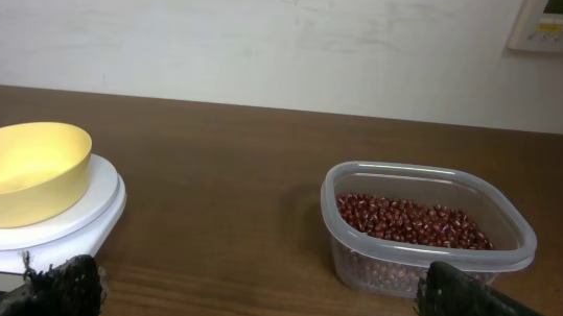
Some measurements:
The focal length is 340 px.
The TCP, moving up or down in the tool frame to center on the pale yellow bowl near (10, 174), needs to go 8.7 centimetres down.
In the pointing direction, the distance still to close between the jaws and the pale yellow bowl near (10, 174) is 21.9 centimetres.
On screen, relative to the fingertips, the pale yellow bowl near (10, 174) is higher.
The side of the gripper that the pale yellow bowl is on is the left.
